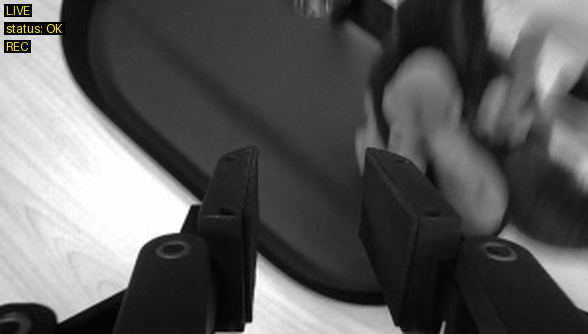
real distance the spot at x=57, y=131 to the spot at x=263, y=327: 19.5 cm
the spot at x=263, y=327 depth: 25.9 cm
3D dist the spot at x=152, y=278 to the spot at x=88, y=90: 25.8 cm
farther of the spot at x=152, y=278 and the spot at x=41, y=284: The spot at x=41, y=284
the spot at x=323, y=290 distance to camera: 25.6 cm
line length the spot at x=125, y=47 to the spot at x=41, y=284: 17.2 cm
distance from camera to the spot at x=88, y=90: 28.1 cm
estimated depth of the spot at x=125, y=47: 28.7 cm
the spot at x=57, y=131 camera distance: 28.8 cm
